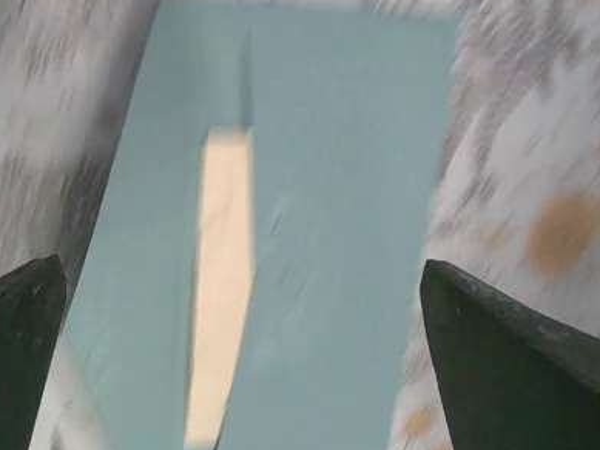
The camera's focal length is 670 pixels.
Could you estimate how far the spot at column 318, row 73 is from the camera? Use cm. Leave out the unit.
25.3
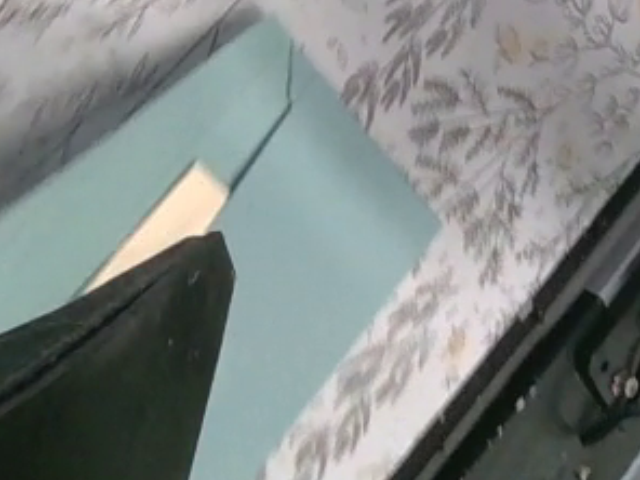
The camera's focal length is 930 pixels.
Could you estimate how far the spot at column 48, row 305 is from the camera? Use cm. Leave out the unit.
29.1
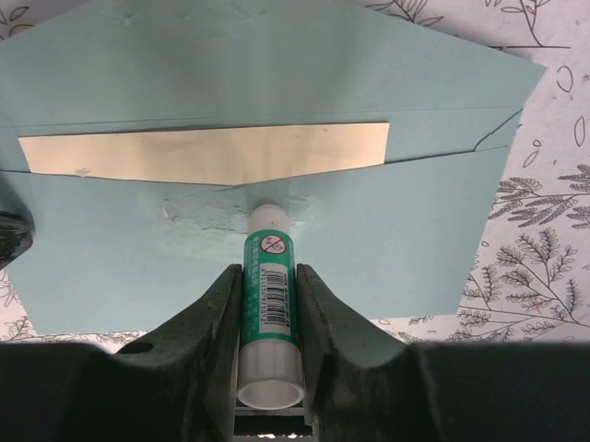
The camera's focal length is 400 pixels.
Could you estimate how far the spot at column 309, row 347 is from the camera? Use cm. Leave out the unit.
9.9
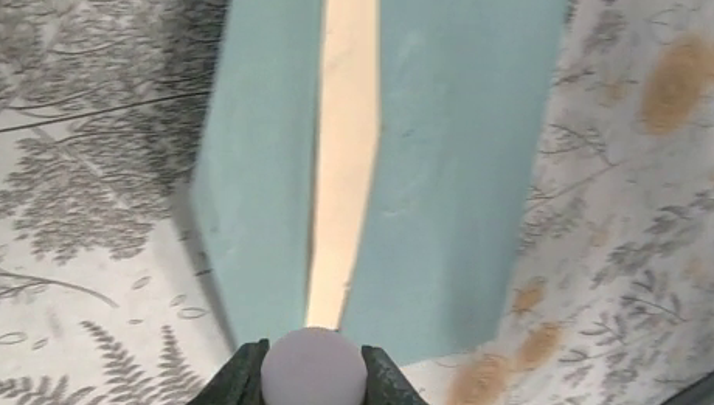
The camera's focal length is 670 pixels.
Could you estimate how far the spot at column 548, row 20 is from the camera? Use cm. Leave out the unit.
26.7
